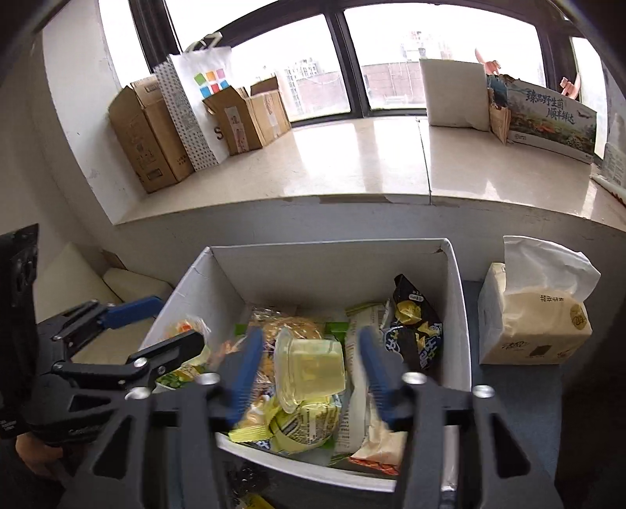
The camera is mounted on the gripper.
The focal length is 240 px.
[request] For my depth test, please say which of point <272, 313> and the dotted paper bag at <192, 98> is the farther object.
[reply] the dotted paper bag at <192, 98>
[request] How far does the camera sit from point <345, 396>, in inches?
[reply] 7.9 inches
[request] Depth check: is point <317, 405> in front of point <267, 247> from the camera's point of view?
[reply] yes
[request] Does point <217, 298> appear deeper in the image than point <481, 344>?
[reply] yes
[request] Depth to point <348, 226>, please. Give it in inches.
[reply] 12.4 inches
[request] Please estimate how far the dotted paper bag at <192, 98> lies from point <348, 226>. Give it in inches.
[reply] 23.5 inches
